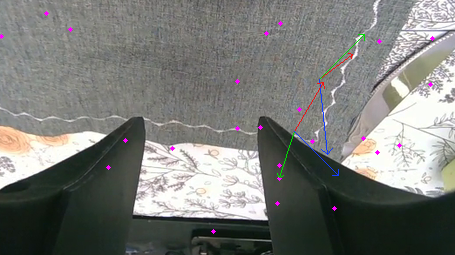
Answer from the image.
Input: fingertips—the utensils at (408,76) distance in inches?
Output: 6.2 inches
